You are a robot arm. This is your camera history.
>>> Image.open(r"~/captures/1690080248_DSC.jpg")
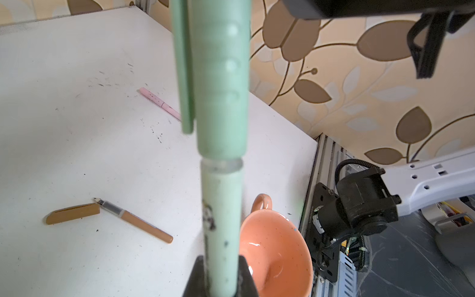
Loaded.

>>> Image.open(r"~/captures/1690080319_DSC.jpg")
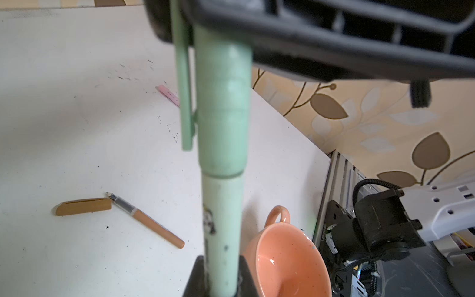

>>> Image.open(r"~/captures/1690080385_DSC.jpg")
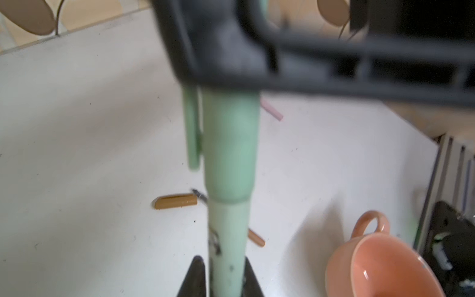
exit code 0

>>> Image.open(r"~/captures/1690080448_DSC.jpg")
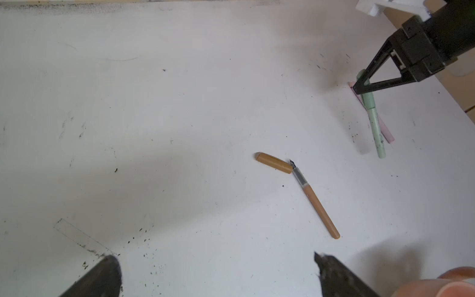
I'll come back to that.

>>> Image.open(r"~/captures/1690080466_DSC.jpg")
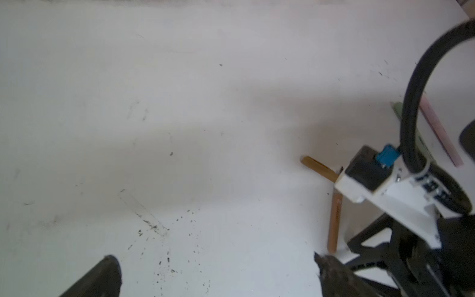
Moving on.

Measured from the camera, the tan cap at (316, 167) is thirty-three centimetres away.
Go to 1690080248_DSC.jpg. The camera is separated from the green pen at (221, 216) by five centimetres.
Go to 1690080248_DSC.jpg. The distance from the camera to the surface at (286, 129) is sixty centimetres.
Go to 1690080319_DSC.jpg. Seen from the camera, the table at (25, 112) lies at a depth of twenty-seven centimetres.
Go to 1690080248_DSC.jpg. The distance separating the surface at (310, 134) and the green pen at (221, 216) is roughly seventy centimetres.
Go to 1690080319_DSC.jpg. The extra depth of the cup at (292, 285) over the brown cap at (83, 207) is seven centimetres.
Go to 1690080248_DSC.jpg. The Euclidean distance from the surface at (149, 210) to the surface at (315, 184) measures thirty-nine centimetres.
